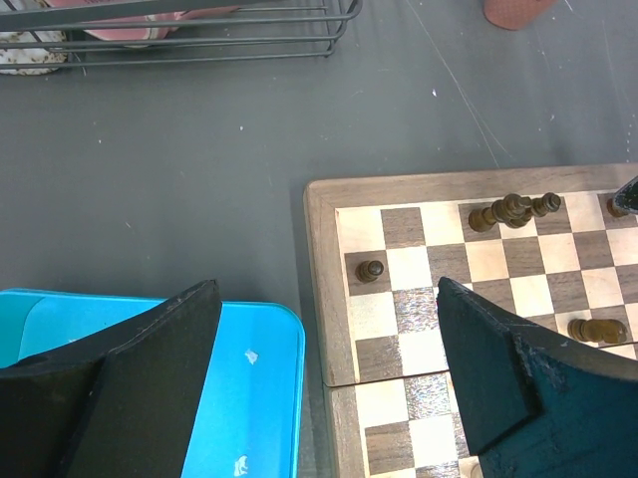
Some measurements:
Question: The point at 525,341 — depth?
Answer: 0.086 metres from the camera.

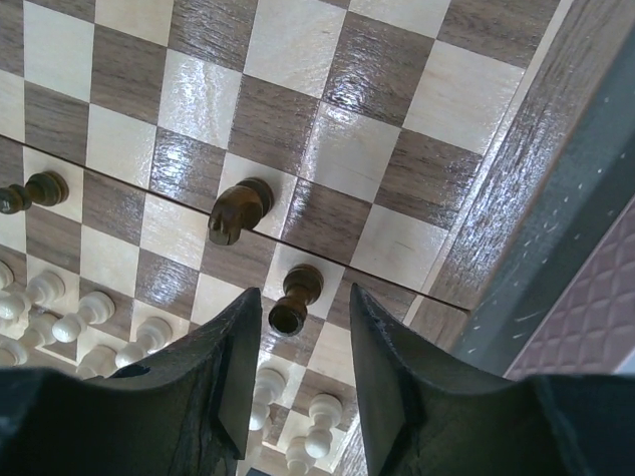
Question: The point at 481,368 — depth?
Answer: 0.197 metres from the camera.

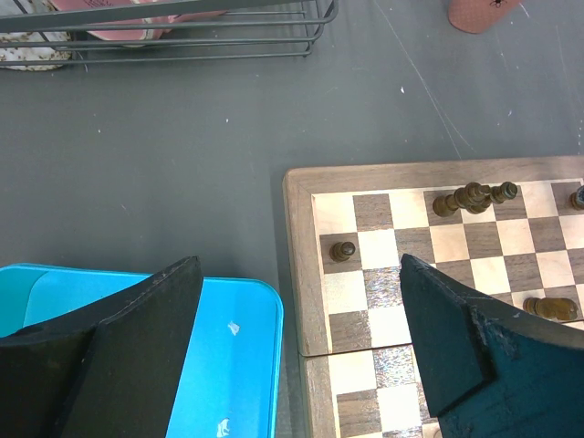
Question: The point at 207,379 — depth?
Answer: 0.266 metres from the camera.

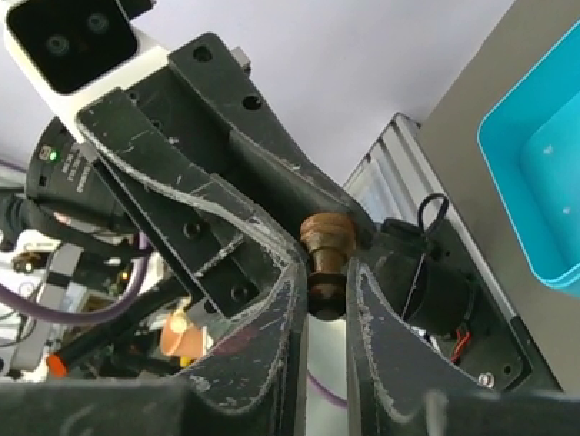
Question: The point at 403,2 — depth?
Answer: 0.640 metres from the camera.

